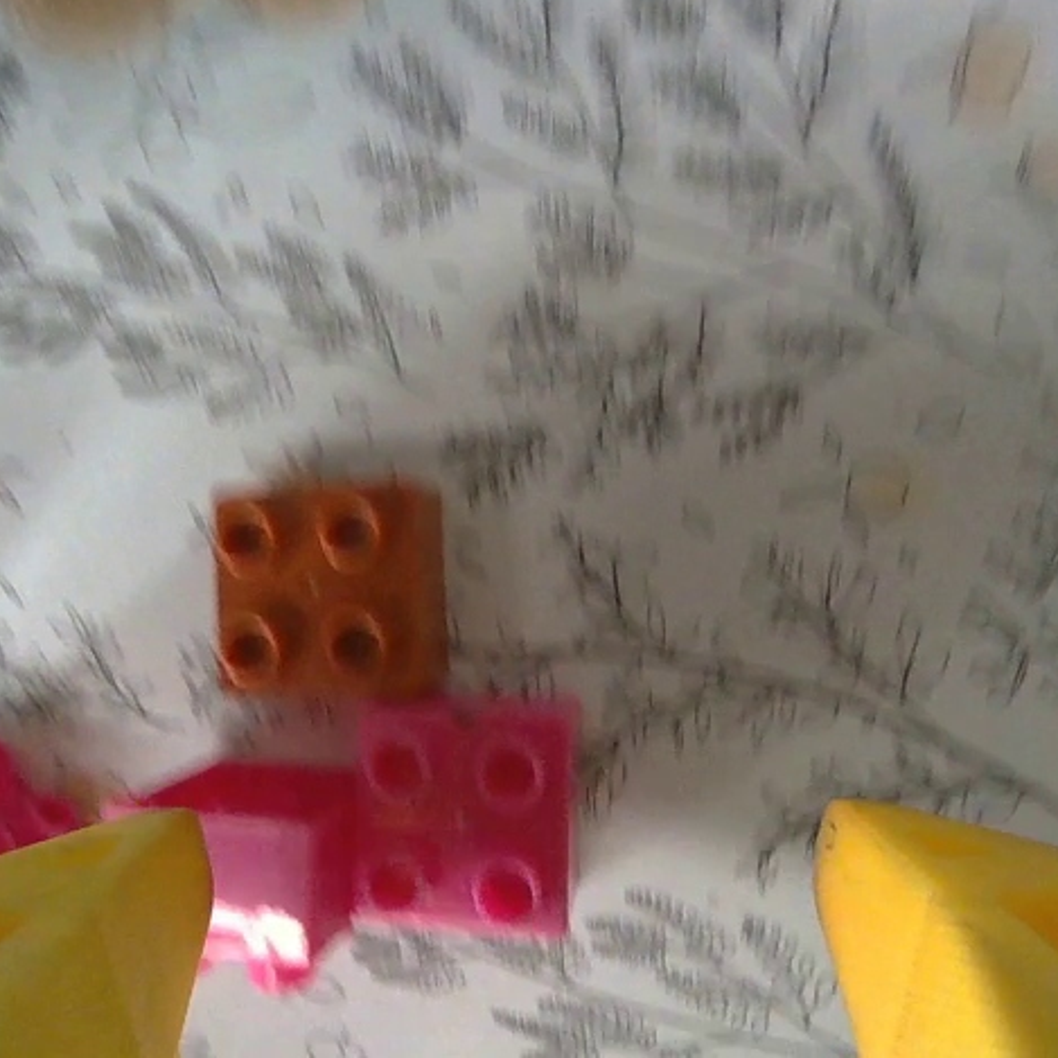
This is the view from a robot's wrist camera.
**If the photo were read like a map with north at the top, which of the orange brick at x=330, y=589 or the pink brick at x=463, y=815 would be further south?
[A] the pink brick
[B] the orange brick**
[A] the pink brick

**Suppose the picture is rotated 270 degrees clockwise. Is the orange brick at x=330, y=589 then in the top or bottom half?
[A] top
[B] bottom**
[B] bottom

